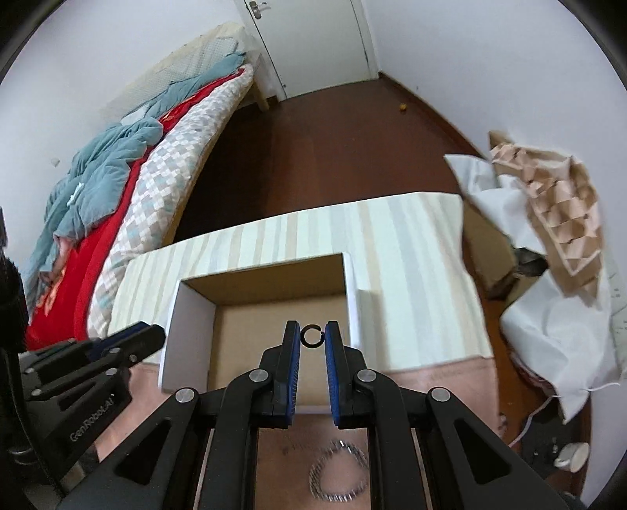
[request] How far is the box at pixel (188, 326) from me, looking through this camera? I need it in millimeters. Reply in plain English.
[reply] Approximately 232 mm.
[request] Looking at this photo, what's the depth of the surface at (136, 111)? I need it in millimeters. Reply in plain English.
[reply] It's roughly 1392 mm from the lens.
[request] From this vantage point, how far off is the surface at (390, 201)? I need it in millimeters. Reply in plain English.
[reply] Roughly 300 mm.
[request] what is distance between the box at pixel (188, 326) and the surface at (390, 201)
I need it in millimeters. Reply in plain English.
[reply] 288 mm
[request] what is distance of the surface at (419, 105) to the camera
I need it in millimeters. Reply in plain English.
[reply] Roughly 1180 mm.
[request] From the camera's point of view, is the surface at (428, 196) or the surface at (385, 170) farther away? Reply in plain English.
[reply] The farther one is the surface at (385, 170).
[request] What's the camera depth reading for the surface at (332, 434)? I need it in millimeters. Reply in plain English.
[reply] That's 183 mm.
